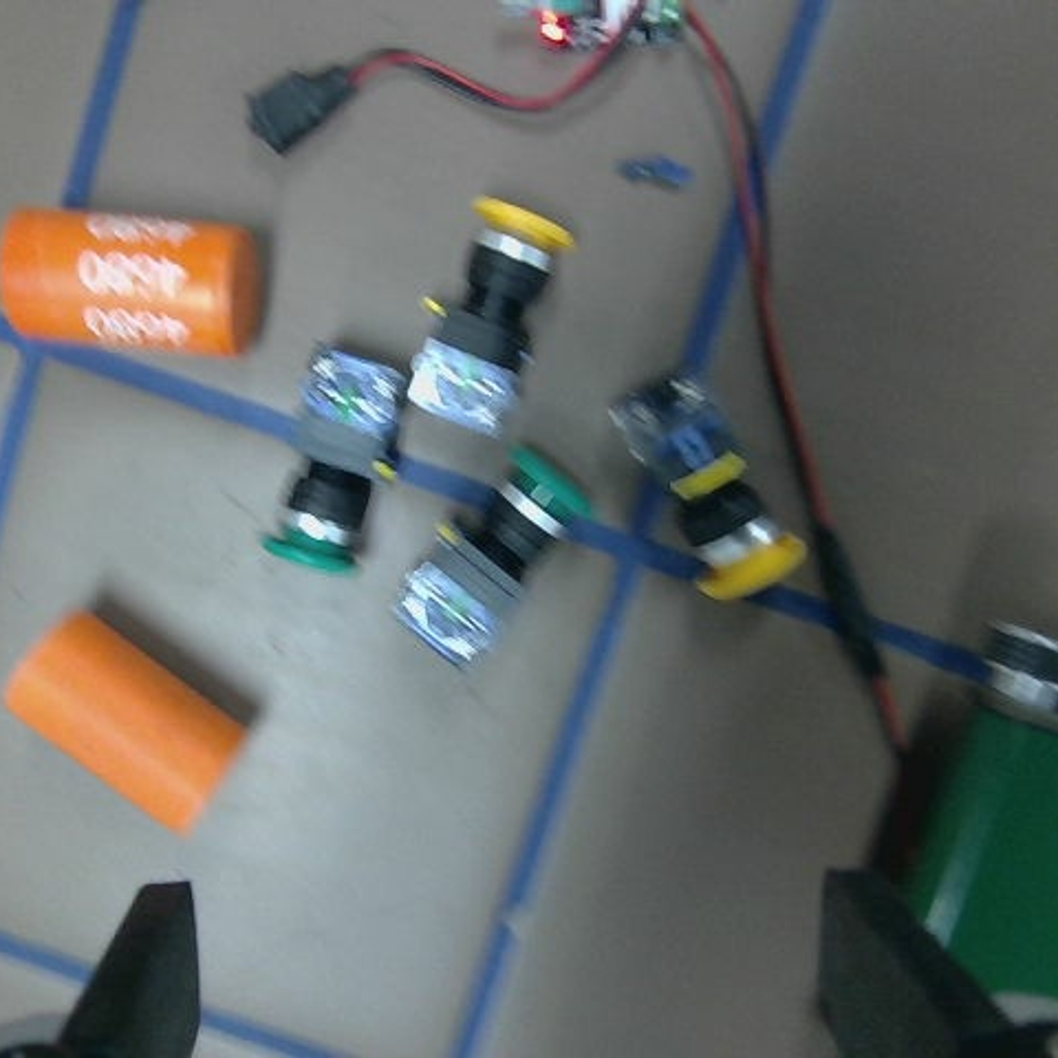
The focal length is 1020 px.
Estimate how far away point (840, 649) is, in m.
0.38
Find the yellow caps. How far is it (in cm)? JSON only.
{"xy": [523, 221], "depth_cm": 36.5}
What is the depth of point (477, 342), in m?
0.37
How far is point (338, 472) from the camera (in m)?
0.38
